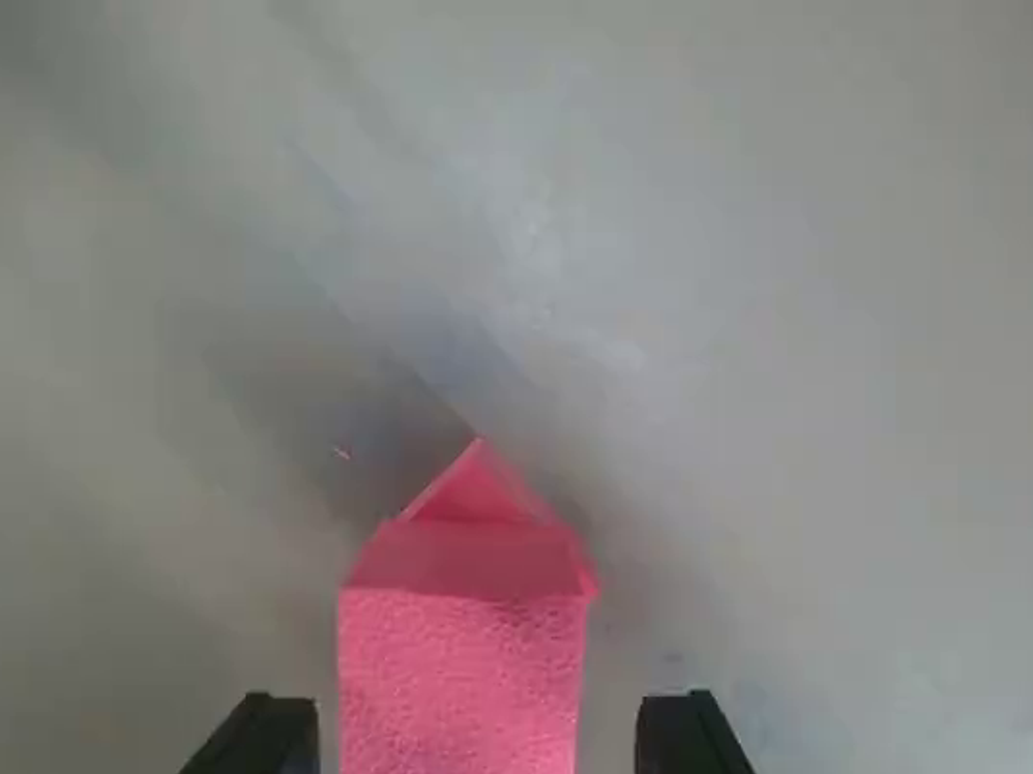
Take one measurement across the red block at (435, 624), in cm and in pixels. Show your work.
Actual size ~ 5.8 cm
Opposite edges: (338, 621), (582, 629)
Size in the image = sqrt((582 - 338)**2 + (629 - 621)**2) = 244 px
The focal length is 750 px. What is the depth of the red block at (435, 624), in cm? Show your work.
Depth = focal length * actual size / size in the image = 750 * 5.8 / 244 = 17.8 cm
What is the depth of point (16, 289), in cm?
28.0
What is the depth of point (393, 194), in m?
0.276
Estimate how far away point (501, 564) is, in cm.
20.4
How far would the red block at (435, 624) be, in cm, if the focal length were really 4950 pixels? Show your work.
Depth = focal length * actual size / size in the image = 4950 * 5.8 / 244 = 117.7 cm
